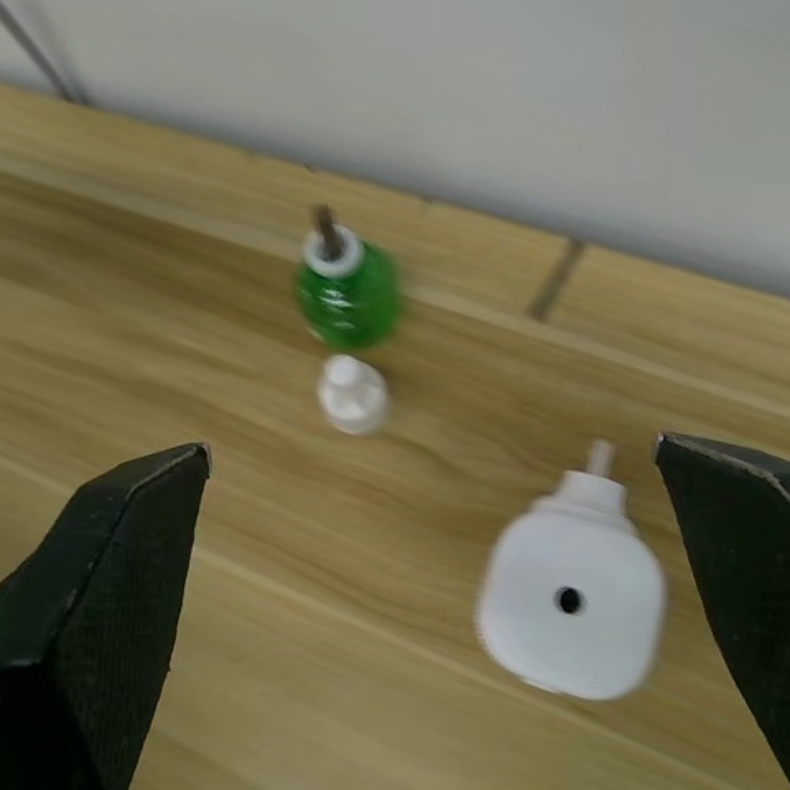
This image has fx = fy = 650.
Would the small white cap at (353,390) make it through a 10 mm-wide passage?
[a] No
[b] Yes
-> a
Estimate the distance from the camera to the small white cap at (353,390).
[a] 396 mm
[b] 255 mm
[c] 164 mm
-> b
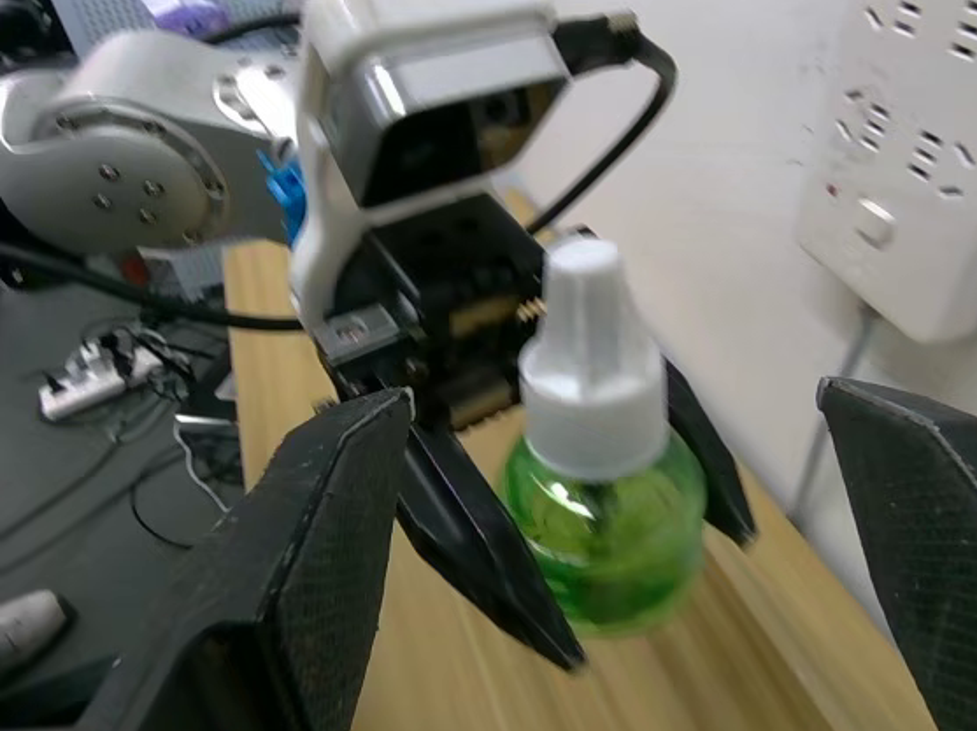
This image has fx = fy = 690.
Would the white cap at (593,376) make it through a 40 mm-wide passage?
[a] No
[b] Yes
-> b
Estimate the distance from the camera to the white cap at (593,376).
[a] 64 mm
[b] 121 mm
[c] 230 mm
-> b
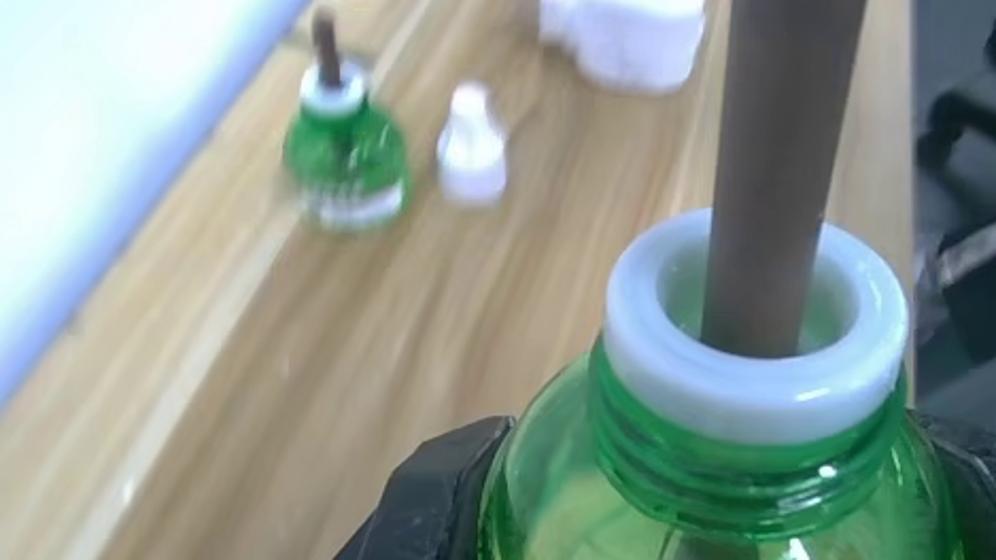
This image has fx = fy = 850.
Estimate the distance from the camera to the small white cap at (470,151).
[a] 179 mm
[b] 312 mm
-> b
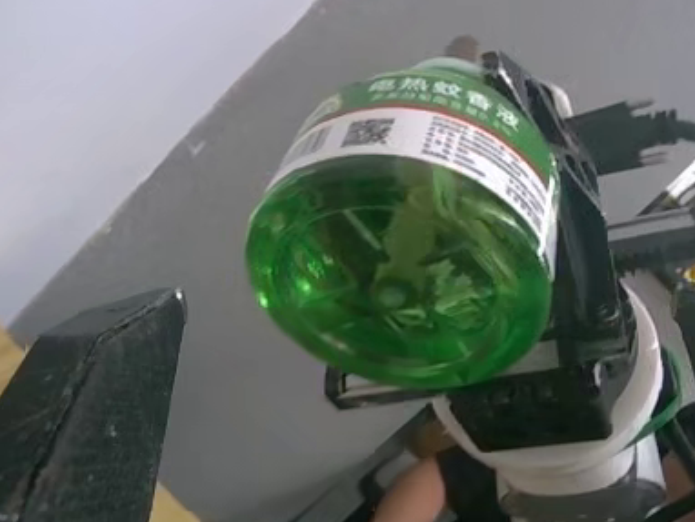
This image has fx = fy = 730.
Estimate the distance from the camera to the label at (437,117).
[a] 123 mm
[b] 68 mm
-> a
